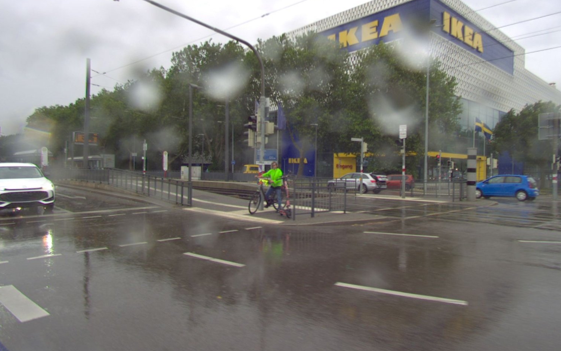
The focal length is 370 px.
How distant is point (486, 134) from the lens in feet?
170

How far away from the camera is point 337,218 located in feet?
34.7

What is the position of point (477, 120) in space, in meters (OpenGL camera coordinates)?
(28.21, 7.62, -52.30)

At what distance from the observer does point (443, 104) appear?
135 feet

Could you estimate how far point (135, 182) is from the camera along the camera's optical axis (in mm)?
18065

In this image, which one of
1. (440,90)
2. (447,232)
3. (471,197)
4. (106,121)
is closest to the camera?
(447,232)

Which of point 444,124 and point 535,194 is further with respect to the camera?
point 444,124

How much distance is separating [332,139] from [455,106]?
15.2 metres

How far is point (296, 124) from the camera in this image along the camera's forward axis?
5087 centimetres

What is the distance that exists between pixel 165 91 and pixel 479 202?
160ft

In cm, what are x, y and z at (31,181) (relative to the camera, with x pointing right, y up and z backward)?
(-839, -20, -1281)

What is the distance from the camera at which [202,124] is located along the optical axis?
58.4 m

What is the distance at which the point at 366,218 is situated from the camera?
10.2 metres

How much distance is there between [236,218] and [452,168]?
33.7 metres

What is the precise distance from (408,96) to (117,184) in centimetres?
2952

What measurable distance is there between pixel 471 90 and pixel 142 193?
228 feet

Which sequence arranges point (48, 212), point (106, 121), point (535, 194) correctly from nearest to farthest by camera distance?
point (48, 212), point (535, 194), point (106, 121)

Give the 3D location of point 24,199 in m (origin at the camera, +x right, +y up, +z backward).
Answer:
(-8.09, -0.72, -12.07)

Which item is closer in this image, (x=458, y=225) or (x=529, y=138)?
(x=458, y=225)

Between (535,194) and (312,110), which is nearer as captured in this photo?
(535,194)

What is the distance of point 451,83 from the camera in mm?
41709

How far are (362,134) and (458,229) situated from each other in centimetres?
3288

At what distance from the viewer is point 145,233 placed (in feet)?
58.3
